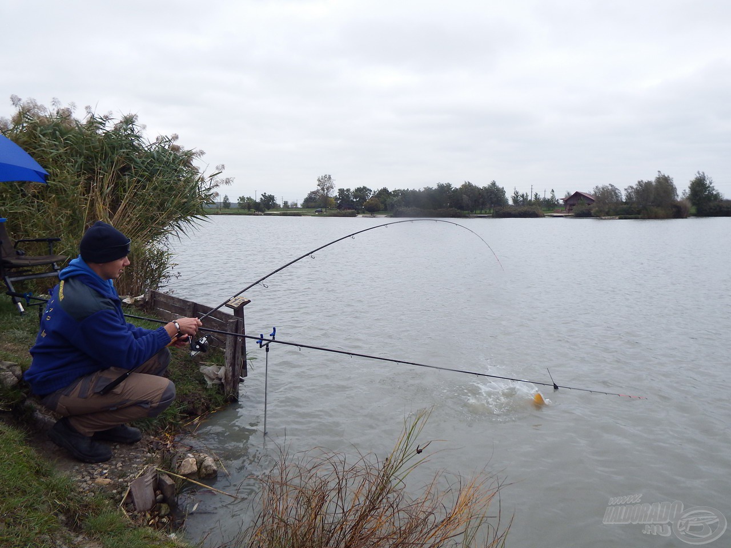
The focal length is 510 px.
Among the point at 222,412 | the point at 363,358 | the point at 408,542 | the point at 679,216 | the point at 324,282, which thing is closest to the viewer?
the point at 408,542

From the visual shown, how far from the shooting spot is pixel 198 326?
11.8 ft

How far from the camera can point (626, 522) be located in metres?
4.04

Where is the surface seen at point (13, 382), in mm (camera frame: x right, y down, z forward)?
(-2580, 794, 3736)

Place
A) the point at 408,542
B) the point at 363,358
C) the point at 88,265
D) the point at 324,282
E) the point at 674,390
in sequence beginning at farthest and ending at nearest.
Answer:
the point at 324,282, the point at 363,358, the point at 674,390, the point at 88,265, the point at 408,542

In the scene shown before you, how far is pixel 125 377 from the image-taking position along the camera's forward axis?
3.41 metres

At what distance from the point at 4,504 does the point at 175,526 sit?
1161 millimetres

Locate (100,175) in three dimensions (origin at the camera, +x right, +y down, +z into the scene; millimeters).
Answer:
(-4444, -1654, 8547)

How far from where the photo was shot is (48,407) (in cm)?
331

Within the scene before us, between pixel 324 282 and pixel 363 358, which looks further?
pixel 324 282

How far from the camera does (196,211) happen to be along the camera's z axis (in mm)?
9859

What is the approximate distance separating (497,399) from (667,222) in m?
59.9

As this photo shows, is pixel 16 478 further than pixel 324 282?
No

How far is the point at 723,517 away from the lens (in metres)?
4.06

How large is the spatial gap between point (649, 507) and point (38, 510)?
4.41 meters

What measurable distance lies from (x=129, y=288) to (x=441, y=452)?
6095mm

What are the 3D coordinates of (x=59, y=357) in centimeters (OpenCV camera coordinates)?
(-197, 53, 328)

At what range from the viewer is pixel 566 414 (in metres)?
5.92

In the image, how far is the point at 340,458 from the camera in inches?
189

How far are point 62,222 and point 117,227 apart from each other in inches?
30.4

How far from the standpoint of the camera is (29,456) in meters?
3.06

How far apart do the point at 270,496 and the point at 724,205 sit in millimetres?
89869

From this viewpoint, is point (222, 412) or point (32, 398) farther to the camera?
point (222, 412)
